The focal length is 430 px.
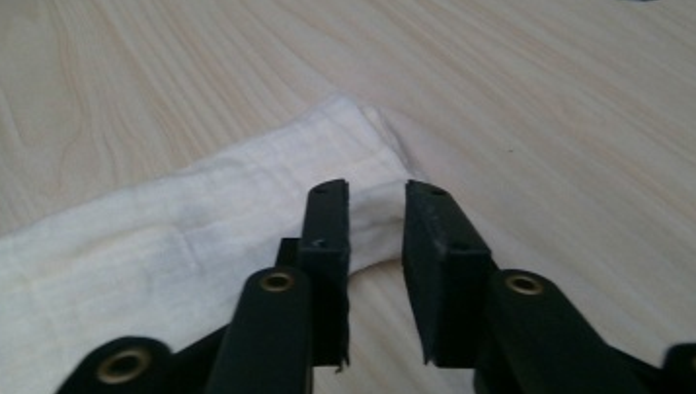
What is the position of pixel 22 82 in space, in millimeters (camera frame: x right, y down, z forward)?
(-159, -56, 199)

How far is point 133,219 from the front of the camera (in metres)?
0.16

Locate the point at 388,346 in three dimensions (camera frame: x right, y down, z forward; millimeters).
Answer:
(13, 48, 138)

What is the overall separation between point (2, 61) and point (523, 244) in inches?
10.16

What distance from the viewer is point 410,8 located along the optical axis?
20.9 cm

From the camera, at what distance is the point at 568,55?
190mm

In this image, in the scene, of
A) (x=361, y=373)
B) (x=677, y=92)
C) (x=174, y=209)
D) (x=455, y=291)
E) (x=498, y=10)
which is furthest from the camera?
(x=498, y=10)

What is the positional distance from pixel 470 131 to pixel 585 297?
2.87 inches

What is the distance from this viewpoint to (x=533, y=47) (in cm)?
19.3

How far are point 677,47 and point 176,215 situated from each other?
22.4 cm

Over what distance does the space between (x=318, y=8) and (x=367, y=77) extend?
5.3cm

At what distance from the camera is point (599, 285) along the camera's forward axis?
14.4cm

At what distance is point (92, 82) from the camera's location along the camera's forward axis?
0.20m

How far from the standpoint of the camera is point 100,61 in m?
0.20

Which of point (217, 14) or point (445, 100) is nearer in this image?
point (445, 100)

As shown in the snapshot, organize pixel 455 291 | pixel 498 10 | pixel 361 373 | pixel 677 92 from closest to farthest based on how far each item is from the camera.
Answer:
pixel 455 291
pixel 361 373
pixel 677 92
pixel 498 10

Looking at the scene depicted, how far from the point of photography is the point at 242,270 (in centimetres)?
14.1

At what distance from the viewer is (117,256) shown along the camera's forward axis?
0.492 feet

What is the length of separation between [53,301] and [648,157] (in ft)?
0.74

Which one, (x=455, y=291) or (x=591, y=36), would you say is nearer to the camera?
(x=455, y=291)

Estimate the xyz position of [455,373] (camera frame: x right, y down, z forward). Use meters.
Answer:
(0.033, 0.055, 0.134)

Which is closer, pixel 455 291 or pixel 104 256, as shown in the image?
pixel 455 291

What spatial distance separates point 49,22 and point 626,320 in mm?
294
